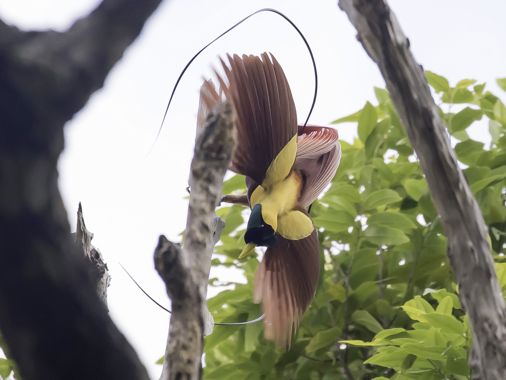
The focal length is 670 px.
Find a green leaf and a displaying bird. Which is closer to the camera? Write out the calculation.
Green leaf: at (392, 221), depth ≈ 107.6 cm
Displaying bird: at (278, 186), depth ≈ 94.6 cm
Comparison: 94.6 < 107.6
Closer to the camera: displaying bird
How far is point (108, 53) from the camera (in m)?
0.58
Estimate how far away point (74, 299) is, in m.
0.55
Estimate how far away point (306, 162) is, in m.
1.01
